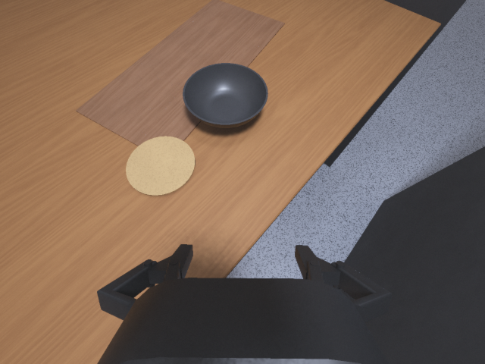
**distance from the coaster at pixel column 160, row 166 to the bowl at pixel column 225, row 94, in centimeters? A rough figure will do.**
18 centimeters.

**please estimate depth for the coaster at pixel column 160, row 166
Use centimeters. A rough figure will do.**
32 centimeters.

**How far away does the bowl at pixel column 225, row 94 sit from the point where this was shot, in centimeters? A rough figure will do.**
38 centimeters.

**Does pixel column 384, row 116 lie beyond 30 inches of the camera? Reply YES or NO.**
YES.

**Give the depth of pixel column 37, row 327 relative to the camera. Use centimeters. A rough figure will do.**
24 centimeters.

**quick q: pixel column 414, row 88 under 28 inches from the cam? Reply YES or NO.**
NO.

